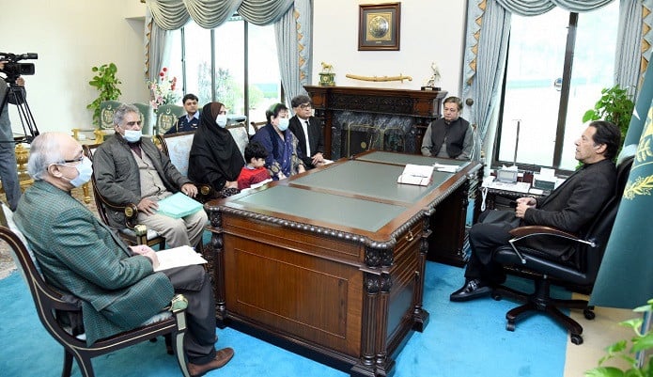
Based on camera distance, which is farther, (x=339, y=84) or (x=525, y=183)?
(x=339, y=84)

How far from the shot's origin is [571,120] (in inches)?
200

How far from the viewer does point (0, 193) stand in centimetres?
514

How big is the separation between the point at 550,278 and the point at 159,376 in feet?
7.01

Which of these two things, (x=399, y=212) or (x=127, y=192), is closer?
(x=399, y=212)

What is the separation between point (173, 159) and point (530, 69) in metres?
3.88

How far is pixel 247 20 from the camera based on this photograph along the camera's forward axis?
6.57 meters

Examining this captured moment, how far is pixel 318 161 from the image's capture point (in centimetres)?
433

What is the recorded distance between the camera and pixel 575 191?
8.38 feet

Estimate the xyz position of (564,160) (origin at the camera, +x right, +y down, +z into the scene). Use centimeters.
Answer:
(256, -30, 521)

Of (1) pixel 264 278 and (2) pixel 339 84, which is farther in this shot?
(2) pixel 339 84

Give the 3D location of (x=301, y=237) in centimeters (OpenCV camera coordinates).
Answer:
(-11, 22, 219)

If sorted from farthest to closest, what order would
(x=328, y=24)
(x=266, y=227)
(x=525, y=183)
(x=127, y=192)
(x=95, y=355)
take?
1. (x=328, y=24)
2. (x=525, y=183)
3. (x=127, y=192)
4. (x=266, y=227)
5. (x=95, y=355)

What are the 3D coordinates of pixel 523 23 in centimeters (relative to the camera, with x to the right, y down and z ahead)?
(211, -176, 518)

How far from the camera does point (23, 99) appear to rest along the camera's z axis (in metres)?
4.03

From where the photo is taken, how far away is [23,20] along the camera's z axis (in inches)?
263

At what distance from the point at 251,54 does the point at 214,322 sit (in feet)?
18.2

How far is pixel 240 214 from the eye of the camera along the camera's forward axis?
2.34 m

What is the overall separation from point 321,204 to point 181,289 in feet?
2.61

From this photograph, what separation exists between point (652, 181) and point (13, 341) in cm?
293

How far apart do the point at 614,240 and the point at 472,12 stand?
3964 mm

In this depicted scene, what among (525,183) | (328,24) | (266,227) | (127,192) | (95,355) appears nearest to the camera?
(95,355)

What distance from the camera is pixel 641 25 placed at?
436cm
